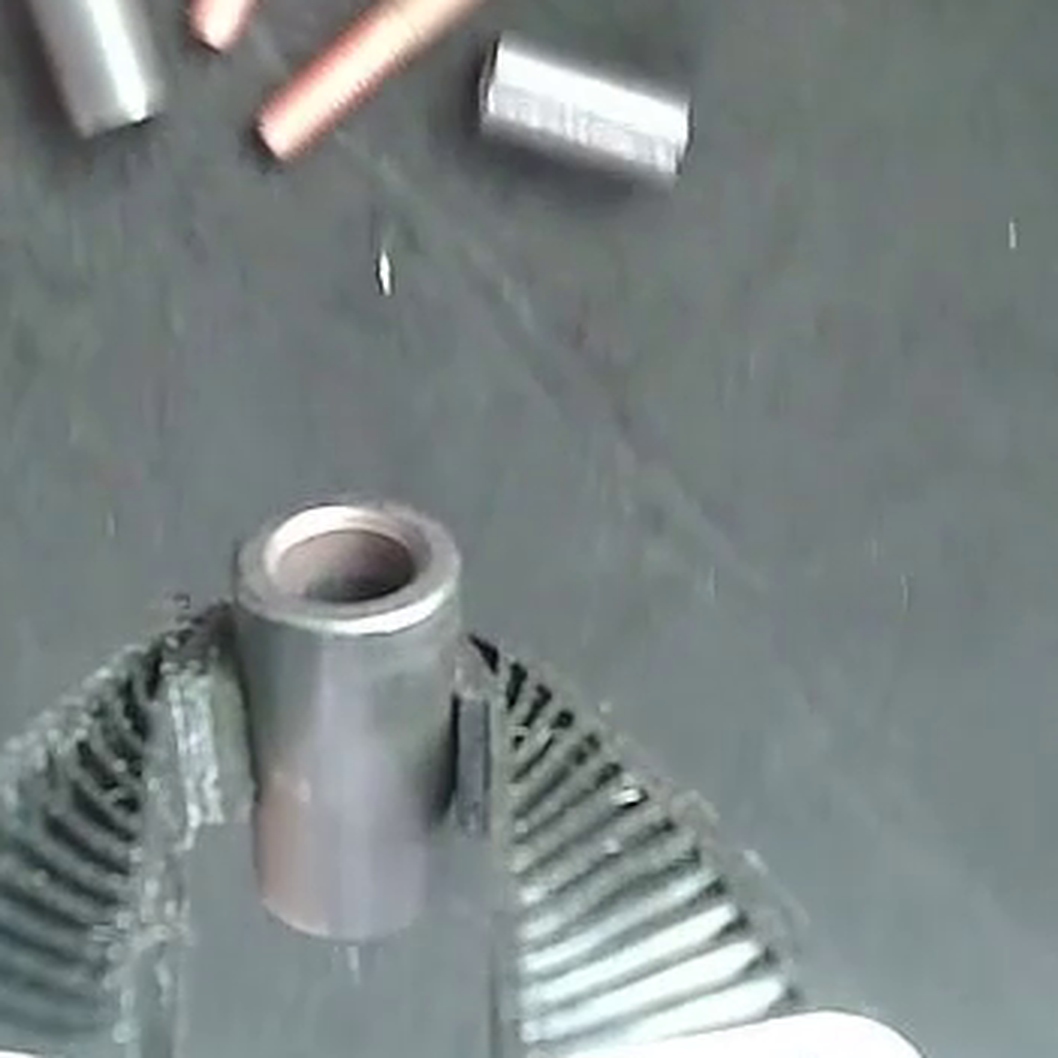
**Tell me the width of the dark metal sleeve @ (348, 706) in the real world.**
0.018 m

**Estimate the physical length of the dark metal sleeve @ (348, 706) from the picture.**
0.040 m

**Please tell me the depth of the dark metal sleeve @ (348, 706) as seen from the camera.**
0.114 m

